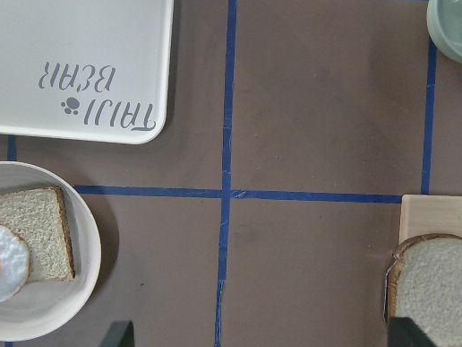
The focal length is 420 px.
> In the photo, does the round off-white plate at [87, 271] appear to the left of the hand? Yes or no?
Yes.
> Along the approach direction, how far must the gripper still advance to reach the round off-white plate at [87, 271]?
307 mm.
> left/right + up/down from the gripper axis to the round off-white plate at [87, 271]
Left 173 mm and down 83 mm.
